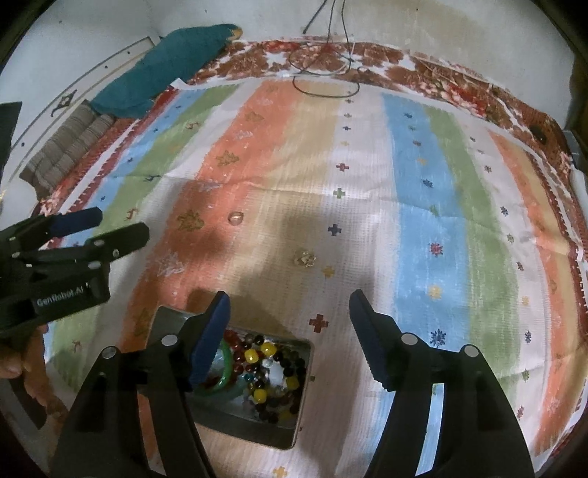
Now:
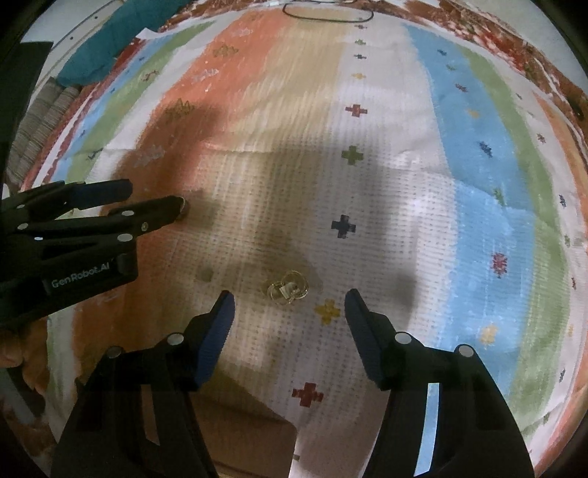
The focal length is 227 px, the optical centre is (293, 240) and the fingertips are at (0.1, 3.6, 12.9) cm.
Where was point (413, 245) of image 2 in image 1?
[374, 238]
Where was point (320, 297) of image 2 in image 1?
[323, 264]
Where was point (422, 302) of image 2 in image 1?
[382, 268]
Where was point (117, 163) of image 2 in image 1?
[181, 187]
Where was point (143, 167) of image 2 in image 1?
[206, 192]
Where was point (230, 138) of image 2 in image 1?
[266, 181]
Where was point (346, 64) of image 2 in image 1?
[337, 134]
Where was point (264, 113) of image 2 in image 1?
[286, 167]
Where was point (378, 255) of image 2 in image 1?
[354, 244]
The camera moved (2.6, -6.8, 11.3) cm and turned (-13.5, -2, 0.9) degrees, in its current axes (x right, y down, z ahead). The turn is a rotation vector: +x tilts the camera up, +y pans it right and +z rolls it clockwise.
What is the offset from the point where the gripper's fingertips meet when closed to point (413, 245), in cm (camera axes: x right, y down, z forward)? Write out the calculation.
Match in image 1: (374, 238)
Lens distortion: noticeable, but triangulation still works here
With the camera's turn undone = (374, 238) rotated by (13.5, 2, -0.9) degrees = (385, 182)
Shift in y = 182 - 245 = -63 px
Pixels from centre = 182 - 240 = -58 px
Depth = (focal length * move down - pixels from centre * move ahead) / shift = (227 * (-6.8) - (-58) * 11.3) / (-63) = (-1543.6 - (-655.4)) / (-63) = -888.2 / (-63) = 14.1 cm
Right of the camera: about 8.3 cm
Down from the camera: about 0.3 cm
Offset = (right, down, depth) - fingertips = (8.3, 0.3, 14.1) - (0.1, 3.6, 12.9) = (8.2, -3.3, 1.2) cm
Is that point where the fingertips would close? no
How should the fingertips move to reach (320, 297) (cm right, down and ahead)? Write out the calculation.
Match in image 1: (323, 264)
Lens distortion: small
With the camera's turn undone = (323, 264) rotated by (13.5, 2, -0.9) degrees = (331, 210)
Shift in y = 210 - 297 = -87 px
Pixels from centre = 210 - 240 = -30 px
Depth = (focal length * move down - pixels from centre * move ahead) / shift = (227 * (-6.8) - (-30) * 11.3) / (-87) = (-1543.6 - (-339)) / (-87) = -1204.6 / (-87) = 13.8 cm
Right of the camera = (x - centre x) * depth / focal length = (320 - 293) * 13.8 / 227 = 1.6 cm
Down from the camera = (y - centre y) * depth / focal length = (297 - 240) * 13.8 / 227 = 3.5 cm
Offset = (right, down, depth) - fingertips = (1.6, 3.5, 13.8) - (0.1, 3.6, 12.9) = (1.5, -0.1, 0.9) cm
Is that point where the fingertips would close? maybe
